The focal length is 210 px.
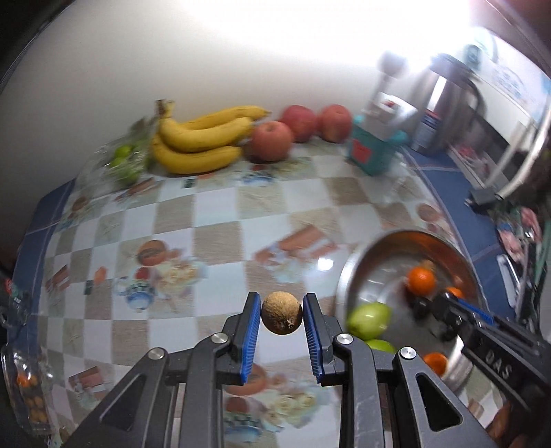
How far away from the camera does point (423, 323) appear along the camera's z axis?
21.1cm

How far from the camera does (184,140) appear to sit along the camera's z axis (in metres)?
0.29

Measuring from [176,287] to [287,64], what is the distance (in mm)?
430

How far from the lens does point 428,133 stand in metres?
0.34

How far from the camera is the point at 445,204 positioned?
31.2cm

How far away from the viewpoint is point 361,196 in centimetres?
30.8

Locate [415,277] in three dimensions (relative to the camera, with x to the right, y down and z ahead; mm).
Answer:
(162, 41, 212)

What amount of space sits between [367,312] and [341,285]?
0.04m

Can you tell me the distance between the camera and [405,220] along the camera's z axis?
0.948ft

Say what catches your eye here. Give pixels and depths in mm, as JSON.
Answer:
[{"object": "steel bowl", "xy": [348, 272], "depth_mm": 214}, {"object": "small brown round fruit", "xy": [281, 317], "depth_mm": 113}]

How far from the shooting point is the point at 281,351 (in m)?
0.20

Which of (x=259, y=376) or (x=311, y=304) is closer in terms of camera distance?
(x=311, y=304)

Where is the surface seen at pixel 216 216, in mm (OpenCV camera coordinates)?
(-88, -36, 284)

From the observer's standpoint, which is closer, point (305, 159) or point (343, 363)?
point (343, 363)

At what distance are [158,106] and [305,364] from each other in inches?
17.48

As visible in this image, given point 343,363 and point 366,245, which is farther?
point 366,245

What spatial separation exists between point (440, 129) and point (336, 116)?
25.9 cm

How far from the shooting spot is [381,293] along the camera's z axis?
0.767ft
